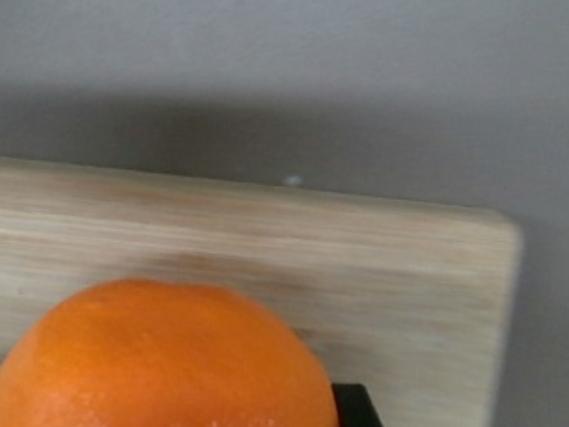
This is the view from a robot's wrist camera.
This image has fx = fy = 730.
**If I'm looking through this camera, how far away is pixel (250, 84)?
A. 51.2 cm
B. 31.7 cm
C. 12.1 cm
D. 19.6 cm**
D.

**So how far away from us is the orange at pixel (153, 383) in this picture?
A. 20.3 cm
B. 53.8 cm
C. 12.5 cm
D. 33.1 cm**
C.

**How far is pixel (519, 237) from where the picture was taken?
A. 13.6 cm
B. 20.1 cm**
B.

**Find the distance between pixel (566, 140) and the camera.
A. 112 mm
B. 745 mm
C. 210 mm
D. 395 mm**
C.

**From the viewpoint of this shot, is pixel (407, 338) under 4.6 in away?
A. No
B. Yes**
A.

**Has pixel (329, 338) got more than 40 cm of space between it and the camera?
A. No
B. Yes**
A.

